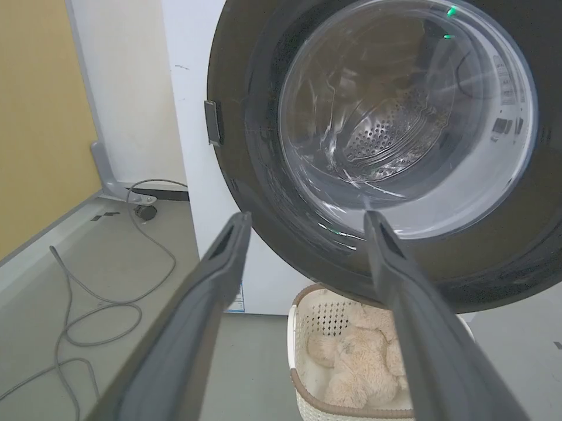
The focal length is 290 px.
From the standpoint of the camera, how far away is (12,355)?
0.643 m

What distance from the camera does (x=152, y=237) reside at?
0.991 meters

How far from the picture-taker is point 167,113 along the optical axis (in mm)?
1000

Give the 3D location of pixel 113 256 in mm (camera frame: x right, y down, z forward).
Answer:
(-498, 139, 915)

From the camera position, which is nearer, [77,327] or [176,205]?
[77,327]

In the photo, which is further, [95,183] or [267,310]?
[95,183]

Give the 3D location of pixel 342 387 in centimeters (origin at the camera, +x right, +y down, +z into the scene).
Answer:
(10.5, 30.2, 48.2)

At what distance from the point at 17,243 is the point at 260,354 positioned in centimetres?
71.5

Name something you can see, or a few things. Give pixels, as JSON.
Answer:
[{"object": "perforated steel drum", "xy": [385, 132]}]

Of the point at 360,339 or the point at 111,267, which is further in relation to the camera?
the point at 111,267

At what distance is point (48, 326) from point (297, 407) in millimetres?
599

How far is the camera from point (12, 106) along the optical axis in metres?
0.745

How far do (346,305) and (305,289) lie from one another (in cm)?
9.0

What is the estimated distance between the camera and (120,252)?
3.062 ft

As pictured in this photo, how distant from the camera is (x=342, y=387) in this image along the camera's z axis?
0.481 metres

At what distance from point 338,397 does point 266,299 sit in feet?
0.796

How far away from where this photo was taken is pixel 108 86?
97.5 cm

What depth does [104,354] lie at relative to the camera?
2.115 feet
